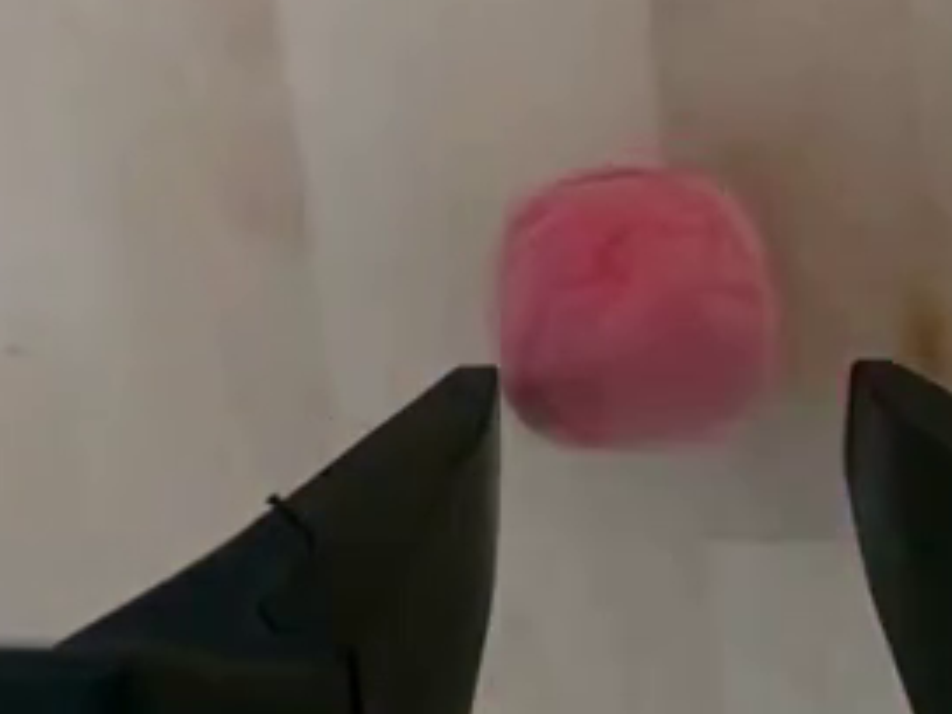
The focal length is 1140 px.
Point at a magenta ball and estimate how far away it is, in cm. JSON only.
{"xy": [638, 292], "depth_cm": 10.9}
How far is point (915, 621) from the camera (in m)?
0.089
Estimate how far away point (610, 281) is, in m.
0.109
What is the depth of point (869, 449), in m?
0.097
